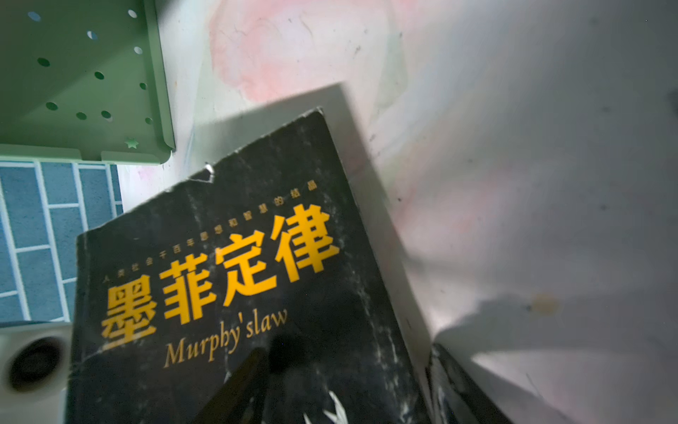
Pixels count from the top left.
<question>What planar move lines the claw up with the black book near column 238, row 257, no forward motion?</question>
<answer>4.6 centimetres to the left; 2.6 centimetres up</answer>
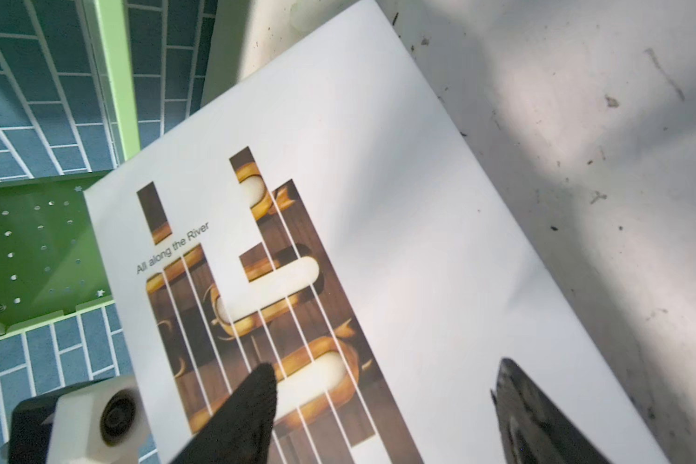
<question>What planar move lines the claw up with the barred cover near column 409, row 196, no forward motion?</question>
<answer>1.5 centimetres to the right; 2.6 centimetres up</answer>
